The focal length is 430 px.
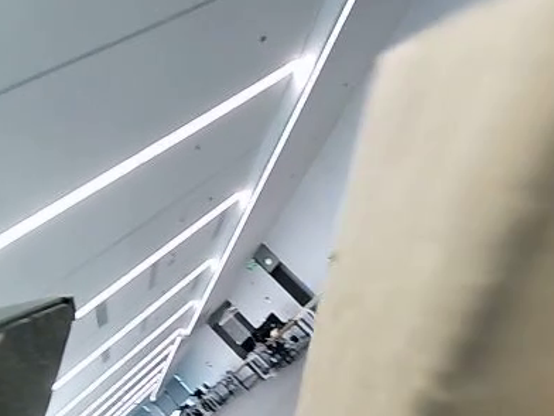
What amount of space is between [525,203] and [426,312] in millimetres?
15

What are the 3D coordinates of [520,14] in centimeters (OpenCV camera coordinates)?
(2.3, -1.8, 4.8)

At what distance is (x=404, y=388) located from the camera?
5.2cm

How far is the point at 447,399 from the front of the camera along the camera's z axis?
49 mm

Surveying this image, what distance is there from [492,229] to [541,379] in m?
0.018

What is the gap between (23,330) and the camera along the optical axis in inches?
2.95

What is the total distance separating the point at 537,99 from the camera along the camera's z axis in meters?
0.046

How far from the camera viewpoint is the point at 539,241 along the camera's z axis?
4.5 centimetres

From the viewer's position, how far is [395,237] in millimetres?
58

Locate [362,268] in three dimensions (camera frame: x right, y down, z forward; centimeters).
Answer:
(1.3, 0.9, 6.5)

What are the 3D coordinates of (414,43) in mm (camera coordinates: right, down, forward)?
(18, -22, 65)

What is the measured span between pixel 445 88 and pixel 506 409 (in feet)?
0.123

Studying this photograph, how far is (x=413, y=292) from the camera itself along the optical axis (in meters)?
0.054

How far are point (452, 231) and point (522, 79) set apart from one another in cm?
1.6

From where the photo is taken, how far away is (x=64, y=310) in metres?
0.089

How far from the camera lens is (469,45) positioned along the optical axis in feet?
0.173
